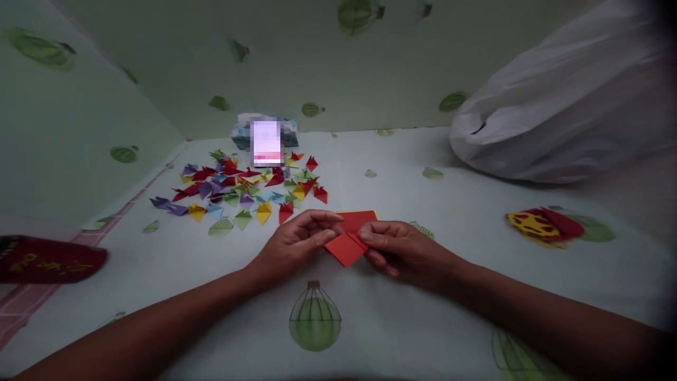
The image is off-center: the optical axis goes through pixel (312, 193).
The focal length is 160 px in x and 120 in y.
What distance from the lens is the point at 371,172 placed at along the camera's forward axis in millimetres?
377

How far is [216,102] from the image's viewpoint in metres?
0.425

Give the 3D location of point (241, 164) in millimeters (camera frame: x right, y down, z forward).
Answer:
(-188, -101, 434)

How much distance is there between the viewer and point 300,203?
0.331 meters

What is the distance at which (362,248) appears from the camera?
0.186 m

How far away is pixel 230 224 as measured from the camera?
306 millimetres

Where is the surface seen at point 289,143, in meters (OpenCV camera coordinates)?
(-0.065, -0.188, 0.463)

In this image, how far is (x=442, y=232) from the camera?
0.274m

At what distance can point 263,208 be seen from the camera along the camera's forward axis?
316 mm

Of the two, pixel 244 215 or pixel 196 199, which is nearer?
pixel 244 215

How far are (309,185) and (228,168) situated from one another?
22.1 cm

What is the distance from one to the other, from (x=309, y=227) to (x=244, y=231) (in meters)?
0.140

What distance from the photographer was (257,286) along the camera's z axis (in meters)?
0.184

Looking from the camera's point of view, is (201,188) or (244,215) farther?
(201,188)

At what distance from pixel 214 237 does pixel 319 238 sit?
8.12 inches

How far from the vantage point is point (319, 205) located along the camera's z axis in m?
0.323

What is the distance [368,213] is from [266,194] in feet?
0.686

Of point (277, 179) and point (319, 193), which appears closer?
point (319, 193)

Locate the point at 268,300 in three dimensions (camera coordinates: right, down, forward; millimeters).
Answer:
(-58, 187, 218)

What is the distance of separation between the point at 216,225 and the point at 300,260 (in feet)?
0.677

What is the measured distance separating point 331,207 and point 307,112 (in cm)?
37.5
